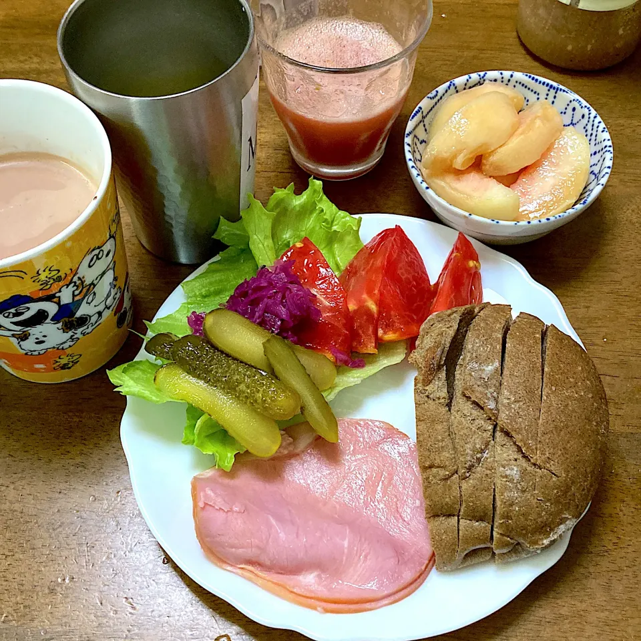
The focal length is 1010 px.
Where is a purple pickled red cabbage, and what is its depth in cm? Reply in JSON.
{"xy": [275, 300], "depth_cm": 48.8}
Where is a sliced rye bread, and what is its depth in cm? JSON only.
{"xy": [518, 425], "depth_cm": 44.3}
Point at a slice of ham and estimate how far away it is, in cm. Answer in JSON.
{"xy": [322, 519], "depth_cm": 46.5}
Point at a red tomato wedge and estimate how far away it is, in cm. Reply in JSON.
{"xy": [324, 300], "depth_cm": 50.2}
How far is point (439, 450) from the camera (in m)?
0.452
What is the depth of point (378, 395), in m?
0.503
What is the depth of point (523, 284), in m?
0.520
